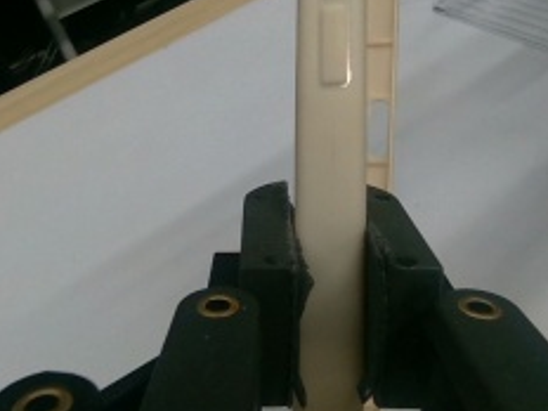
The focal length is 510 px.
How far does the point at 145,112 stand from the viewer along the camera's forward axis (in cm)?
33.6

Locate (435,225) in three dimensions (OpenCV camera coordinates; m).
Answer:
(0.073, 0.009, 0.233)

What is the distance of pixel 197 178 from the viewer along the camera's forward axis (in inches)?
11.15

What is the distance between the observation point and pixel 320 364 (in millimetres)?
85

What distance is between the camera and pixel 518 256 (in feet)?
0.70

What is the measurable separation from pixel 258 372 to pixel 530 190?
0.21 metres

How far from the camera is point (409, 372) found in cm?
7.8

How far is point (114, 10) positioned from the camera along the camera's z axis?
5.286ft

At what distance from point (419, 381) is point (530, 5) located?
0.34 metres

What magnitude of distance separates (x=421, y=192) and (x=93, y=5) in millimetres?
1565

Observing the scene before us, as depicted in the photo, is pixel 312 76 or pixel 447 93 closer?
pixel 312 76

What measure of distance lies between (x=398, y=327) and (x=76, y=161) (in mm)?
281

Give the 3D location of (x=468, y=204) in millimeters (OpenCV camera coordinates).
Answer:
(90, -1, 237)

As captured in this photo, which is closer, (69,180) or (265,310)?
(265,310)

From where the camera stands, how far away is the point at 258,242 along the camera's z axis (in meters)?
0.09

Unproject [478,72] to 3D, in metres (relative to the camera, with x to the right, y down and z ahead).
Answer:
(0.121, -0.079, 0.301)

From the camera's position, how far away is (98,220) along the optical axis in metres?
0.28

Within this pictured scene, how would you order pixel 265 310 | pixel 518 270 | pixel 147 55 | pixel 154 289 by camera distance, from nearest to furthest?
pixel 265 310, pixel 518 270, pixel 154 289, pixel 147 55

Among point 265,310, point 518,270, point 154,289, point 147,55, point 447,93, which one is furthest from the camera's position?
point 147,55

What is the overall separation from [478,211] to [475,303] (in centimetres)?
17.2

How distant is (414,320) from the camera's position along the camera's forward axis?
7.5 centimetres

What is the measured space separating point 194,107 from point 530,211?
0.672 feet

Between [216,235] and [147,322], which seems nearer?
[147,322]
